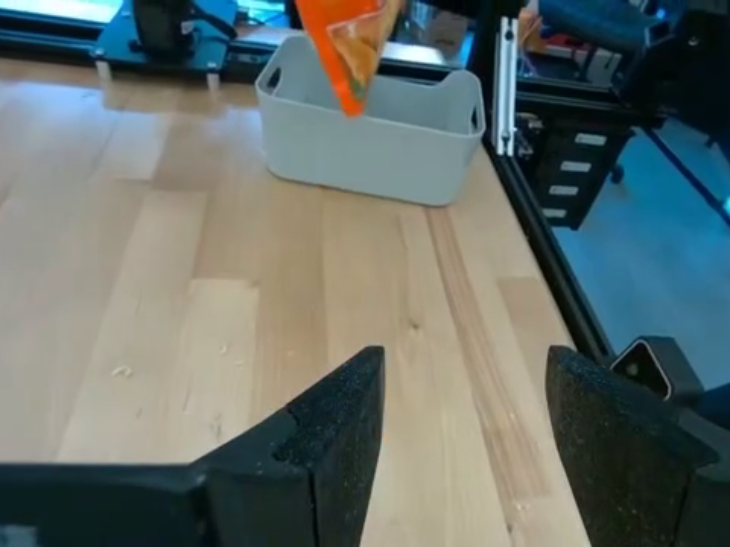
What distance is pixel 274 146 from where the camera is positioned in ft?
1.433

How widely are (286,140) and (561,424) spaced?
1.248ft

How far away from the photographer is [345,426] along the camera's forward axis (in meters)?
0.073

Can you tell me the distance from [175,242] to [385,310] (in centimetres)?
16.9

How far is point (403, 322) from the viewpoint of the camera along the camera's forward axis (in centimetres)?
36.5

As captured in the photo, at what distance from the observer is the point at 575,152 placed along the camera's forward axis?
2.205 feet

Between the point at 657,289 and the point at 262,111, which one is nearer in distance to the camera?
the point at 262,111

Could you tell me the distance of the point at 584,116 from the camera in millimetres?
635

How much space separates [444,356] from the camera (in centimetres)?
34.8

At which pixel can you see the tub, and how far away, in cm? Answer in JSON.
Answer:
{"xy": [368, 123], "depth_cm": 40.4}

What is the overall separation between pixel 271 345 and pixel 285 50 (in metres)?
0.294

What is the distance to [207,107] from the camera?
21.08 inches

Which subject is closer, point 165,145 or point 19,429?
point 19,429

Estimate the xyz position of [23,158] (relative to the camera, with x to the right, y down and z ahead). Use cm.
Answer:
(-28.0, -9.5, 43.8)

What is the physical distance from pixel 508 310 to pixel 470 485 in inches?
5.93

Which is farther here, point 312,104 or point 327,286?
point 312,104

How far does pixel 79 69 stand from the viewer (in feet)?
1.818

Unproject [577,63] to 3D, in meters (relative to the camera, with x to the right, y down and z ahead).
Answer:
(1.311, -1.302, 2.916)
